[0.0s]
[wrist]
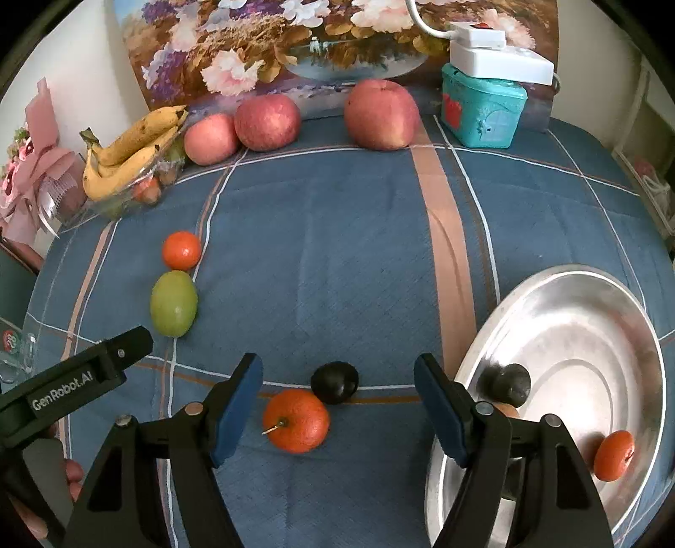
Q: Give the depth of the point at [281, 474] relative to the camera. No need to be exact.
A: Approx. 13 centimeters.
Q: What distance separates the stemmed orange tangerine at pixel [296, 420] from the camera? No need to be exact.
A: Approx. 12 centimeters.
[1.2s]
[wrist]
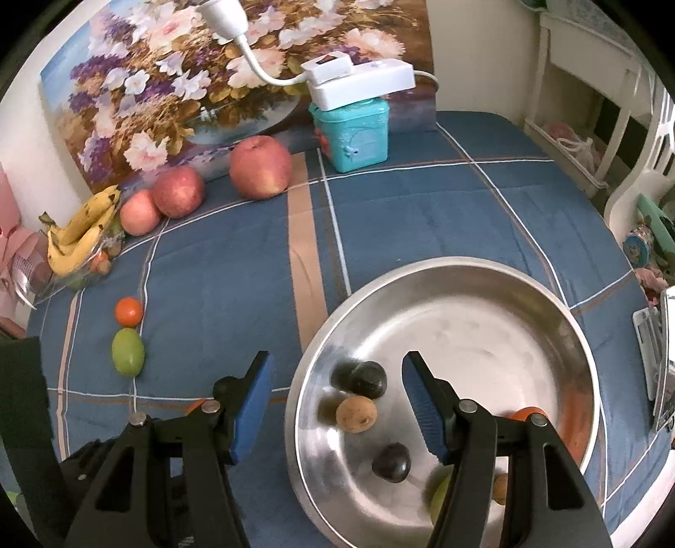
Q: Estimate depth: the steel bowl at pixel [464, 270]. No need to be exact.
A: Approx. 18 centimeters.
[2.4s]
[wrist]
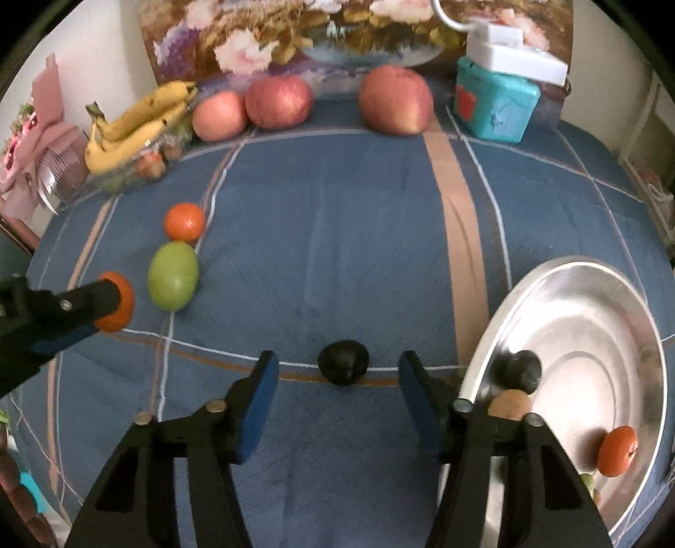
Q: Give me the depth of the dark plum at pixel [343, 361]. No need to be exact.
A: Approx. 12 centimeters.
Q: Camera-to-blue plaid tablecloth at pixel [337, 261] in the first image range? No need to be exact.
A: Approx. 18 centimeters.
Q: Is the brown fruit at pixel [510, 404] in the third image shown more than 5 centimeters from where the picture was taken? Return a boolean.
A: True
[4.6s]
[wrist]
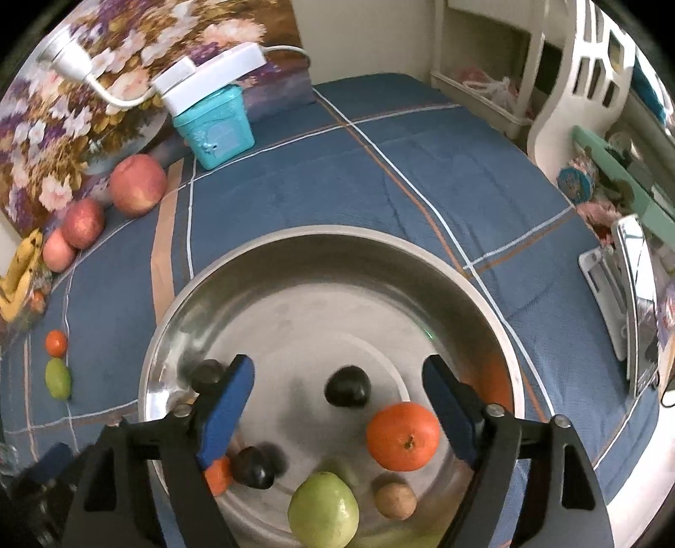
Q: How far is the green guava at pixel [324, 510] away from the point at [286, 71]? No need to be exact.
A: Approx. 44 centimeters.
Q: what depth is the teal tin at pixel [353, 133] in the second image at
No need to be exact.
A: Approx. 25 centimeters.
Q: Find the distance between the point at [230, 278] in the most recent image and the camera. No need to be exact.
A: Approx. 17 centimeters.
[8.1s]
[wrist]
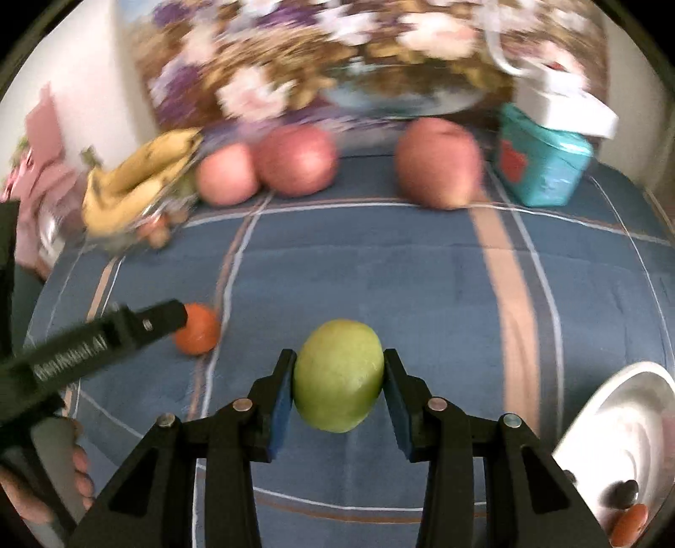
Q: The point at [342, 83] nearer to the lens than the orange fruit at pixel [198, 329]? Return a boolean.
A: False
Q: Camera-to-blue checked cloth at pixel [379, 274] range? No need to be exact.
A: Approx. 18 centimeters.
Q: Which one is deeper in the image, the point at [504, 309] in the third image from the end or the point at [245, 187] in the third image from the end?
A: The point at [245, 187] in the third image from the end.
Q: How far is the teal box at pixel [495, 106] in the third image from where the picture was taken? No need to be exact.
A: Approx. 17 centimeters.
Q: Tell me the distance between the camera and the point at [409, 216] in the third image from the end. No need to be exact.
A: Approx. 17 centimeters.
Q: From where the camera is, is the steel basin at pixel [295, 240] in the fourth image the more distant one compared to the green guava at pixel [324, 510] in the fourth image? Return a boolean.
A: True
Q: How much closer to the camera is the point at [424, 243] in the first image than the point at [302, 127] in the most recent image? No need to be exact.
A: 3 centimeters.
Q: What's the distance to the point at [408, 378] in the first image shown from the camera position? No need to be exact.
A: Approx. 14 centimeters.
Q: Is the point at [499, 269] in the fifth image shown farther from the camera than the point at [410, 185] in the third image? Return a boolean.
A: False
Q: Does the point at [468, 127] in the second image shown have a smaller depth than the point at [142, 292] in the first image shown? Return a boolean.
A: False
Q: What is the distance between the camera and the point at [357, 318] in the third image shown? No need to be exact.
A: Approx. 15 centimeters.
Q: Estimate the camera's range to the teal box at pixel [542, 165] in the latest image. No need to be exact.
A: Approx. 15 centimeters.
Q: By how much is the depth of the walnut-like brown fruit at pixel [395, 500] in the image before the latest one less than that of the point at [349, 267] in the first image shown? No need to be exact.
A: 7 centimeters.
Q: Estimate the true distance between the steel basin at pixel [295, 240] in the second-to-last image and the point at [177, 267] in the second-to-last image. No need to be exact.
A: Approx. 12 centimeters.
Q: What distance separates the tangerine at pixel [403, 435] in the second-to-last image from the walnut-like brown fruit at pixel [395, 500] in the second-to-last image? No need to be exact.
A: Approx. 5 centimeters.
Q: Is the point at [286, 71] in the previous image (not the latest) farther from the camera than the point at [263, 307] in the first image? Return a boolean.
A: True
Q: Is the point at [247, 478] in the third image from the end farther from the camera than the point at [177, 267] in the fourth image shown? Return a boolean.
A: False
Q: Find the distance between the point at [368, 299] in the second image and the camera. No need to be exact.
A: Approx. 18 centimeters.
